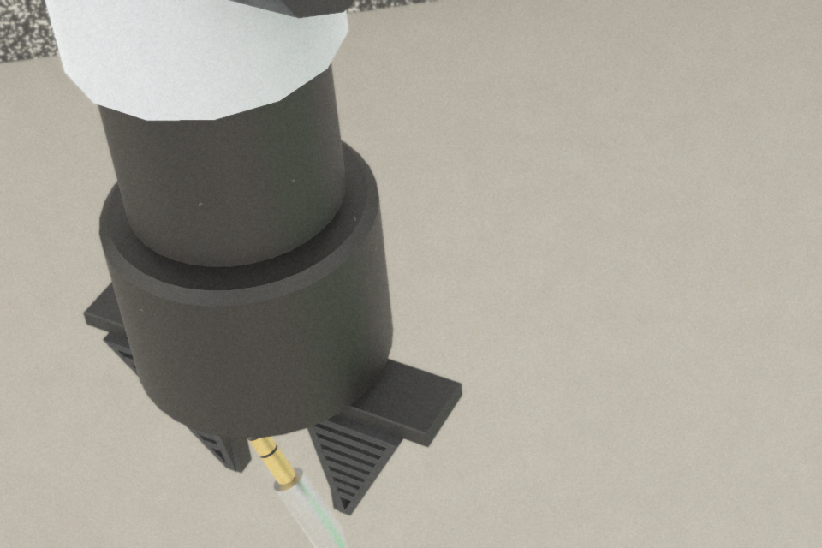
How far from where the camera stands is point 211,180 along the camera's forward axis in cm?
36.6

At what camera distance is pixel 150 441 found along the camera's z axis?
1899 millimetres

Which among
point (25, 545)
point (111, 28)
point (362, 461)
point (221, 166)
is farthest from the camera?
point (25, 545)

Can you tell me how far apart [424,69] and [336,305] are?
2.145 m

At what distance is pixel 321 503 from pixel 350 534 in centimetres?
130.8

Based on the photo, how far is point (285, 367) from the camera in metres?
0.402

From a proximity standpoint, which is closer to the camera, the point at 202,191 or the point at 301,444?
the point at 202,191

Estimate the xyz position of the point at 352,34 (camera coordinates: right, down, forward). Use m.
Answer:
(-0.099, -0.403, 2.601)

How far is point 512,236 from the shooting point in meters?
2.188

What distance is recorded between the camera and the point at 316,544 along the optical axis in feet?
1.634

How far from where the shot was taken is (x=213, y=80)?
0.341 meters

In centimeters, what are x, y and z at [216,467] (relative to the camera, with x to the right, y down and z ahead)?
(-23.5, 23.3, 186.5)

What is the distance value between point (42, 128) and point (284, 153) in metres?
2.121

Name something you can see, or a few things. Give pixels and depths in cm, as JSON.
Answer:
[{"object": "plug", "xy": [300, 497], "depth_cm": 48.8}]

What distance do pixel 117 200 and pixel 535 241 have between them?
178.6cm

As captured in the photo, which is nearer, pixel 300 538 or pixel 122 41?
pixel 122 41

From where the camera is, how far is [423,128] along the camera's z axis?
7.849 ft

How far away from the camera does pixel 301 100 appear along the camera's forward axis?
364mm
